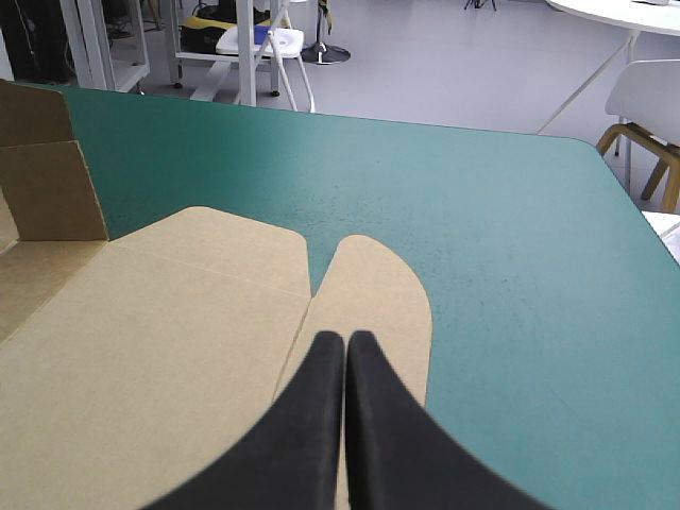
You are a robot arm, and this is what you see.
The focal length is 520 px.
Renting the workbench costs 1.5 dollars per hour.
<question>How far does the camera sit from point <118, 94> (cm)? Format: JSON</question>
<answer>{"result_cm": 77.3}</answer>
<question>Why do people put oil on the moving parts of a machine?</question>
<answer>Oil reduces friction, so the parts move smoothly and wear out more slowly.</answer>
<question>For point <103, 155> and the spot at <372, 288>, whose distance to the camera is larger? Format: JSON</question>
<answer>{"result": "point <103, 155>"}</answer>
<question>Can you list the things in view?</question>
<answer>Cardboard with flaps, green tabletop, dark gripper fingers, white chairs, round white table, metal frame</answer>
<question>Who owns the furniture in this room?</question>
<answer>Can't tell from the photo.</answer>
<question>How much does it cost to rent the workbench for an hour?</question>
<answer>Renting the workbench costs 1.5 dollars per hour.</answer>
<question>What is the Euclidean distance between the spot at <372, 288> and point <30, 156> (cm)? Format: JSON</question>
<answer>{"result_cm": 30.2}</answer>
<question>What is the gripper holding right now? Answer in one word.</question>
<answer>Nothing</answer>
